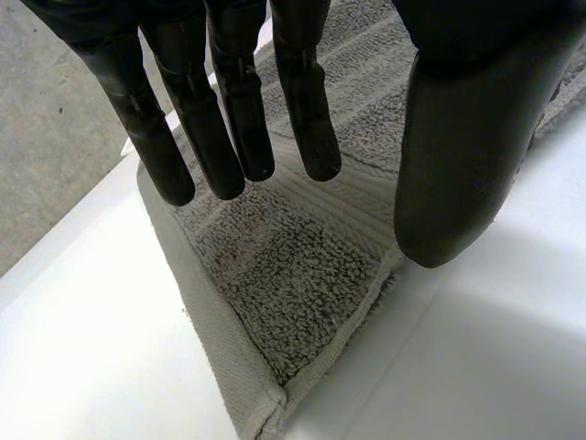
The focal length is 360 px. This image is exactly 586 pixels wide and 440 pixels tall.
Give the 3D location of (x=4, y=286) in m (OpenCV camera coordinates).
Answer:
(-0.366, 0.080, 0.450)

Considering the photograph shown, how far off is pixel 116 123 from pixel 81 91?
5.9 centimetres

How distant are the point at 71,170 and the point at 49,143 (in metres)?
0.04

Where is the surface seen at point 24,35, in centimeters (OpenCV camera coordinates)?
(-34.0, -23.7, 45.0)

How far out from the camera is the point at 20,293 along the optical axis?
39.9 centimetres

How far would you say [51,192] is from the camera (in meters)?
0.50

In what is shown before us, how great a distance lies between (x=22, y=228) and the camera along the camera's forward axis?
0.49 metres

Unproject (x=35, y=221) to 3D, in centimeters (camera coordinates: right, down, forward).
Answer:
(-36.2, -0.2, 49.9)

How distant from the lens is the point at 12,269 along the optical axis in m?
0.48

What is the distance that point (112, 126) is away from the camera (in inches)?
20.81

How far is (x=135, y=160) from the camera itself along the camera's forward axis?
510 millimetres

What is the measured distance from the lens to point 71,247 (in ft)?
1.37

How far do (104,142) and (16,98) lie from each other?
11.2cm

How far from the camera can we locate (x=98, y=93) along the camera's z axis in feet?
1.67

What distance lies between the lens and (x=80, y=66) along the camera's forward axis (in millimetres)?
489
